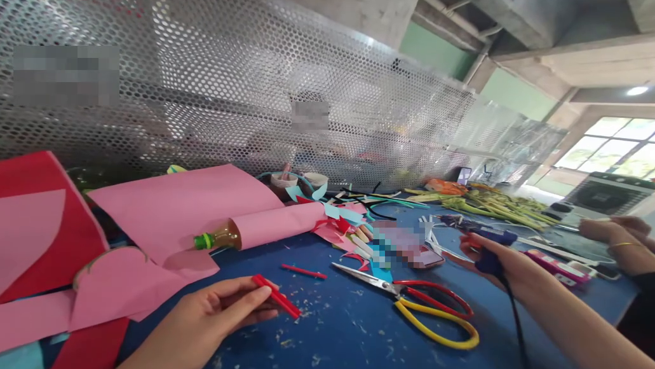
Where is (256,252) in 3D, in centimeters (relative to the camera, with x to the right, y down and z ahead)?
(-11.3, 14.4, 31.1)

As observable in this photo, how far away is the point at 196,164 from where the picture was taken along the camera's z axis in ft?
1.50

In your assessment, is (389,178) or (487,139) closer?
(389,178)

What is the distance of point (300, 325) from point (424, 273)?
0.24m

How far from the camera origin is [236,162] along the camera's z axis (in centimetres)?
61.1

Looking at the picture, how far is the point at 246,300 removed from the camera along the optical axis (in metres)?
0.18

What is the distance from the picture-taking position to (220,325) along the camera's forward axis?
0.500ft

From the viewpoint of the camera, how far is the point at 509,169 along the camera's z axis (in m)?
1.17

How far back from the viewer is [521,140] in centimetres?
105.4

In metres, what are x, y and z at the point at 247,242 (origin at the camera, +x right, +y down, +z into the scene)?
(-0.116, 0.113, 0.285)

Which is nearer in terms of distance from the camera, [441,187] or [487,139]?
[441,187]

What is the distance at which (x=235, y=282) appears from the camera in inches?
7.75

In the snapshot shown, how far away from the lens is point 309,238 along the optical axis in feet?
1.23

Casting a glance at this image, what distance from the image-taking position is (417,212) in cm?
62.2

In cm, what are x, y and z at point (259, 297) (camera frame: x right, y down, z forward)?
(-6.7, 14.6, 18.8)

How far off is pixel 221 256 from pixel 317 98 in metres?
1.19

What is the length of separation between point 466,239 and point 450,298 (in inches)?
4.76

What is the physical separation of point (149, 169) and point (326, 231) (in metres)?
0.42

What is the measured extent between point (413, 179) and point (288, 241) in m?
0.67

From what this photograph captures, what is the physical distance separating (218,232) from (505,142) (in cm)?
133.1
